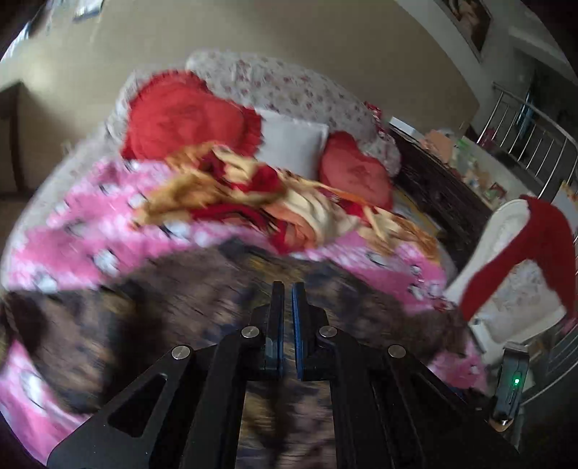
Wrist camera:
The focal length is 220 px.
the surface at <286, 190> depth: 38.0 centimeters
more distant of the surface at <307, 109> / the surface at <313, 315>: the surface at <307, 109>
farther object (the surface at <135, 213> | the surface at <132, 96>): the surface at <132, 96>
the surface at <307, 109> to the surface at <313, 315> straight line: 84.6 centimeters
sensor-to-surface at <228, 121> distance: 55.7 centimeters
